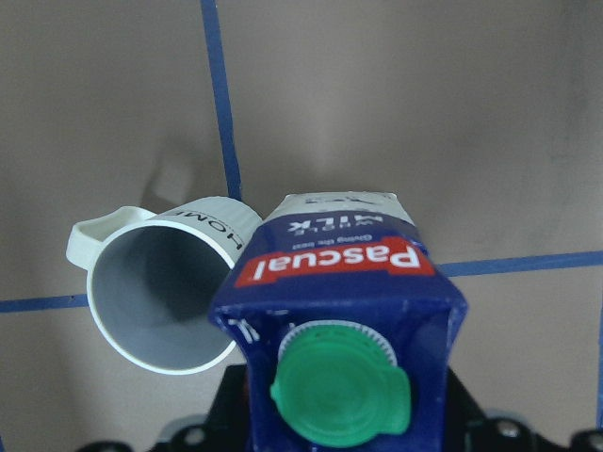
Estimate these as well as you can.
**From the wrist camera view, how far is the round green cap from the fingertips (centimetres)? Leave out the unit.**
5.2

